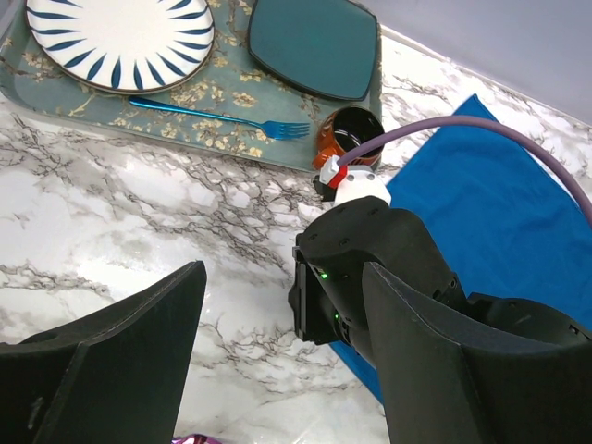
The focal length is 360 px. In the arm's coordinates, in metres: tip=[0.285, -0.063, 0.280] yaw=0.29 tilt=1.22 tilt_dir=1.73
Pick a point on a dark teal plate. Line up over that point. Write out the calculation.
Dark teal plate: pixel (317, 43)
Going straight down, the gripper lands at: (211, 318)
Error right in the picture ≈ 0.114 m
Error up in the picture ≈ 0.369 m
Picture right, in the arm's axes = (cos(yaw), sin(yaw)) = (cos(0.29), sin(0.29)) = (0.958, 0.286)
Picture up, in the arm's axes = (-sin(yaw), cos(yaw)) = (-0.286, 0.958)
Move = error right × picture right + error up × picture up = 0.114 × (0.958, 0.286) + 0.369 × (-0.286, 0.958) = (0.004, 0.386) m
Target = tip + move = (0.285, -0.063) + (0.004, 0.386) = (0.289, 0.323) m
Length of the move = √(0.004² + 0.386²) = 0.386 m
Lined up already (within 0.02 m)? 0.386 ≥ 0.02, so no
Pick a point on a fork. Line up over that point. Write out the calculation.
Fork: pixel (276, 129)
Going straight down, the gripper lands at: (211, 318)
Error right in the picture ≈ 0.062 m
Error up in the picture ≈ 0.234 m
Picture right, in the arm's axes = (cos(yaw), sin(yaw)) = (cos(0.29), sin(0.29)) = (0.958, 0.286)
Picture up, in the arm's axes = (-sin(yaw), cos(yaw)) = (-0.286, 0.958)
Move = error right × picture right + error up × picture up = 0.062 × (0.958, 0.286) + 0.234 × (-0.286, 0.958) = (-0.008, 0.242) m
Target = tip + move = (0.285, -0.063) + (-0.008, 0.242) = (0.277, 0.179) m
Length of the move = √((-0.008)² + 0.242²) = 0.242 m
Lined up already (within 0.02 m)? 0.242 ≥ 0.02, so no
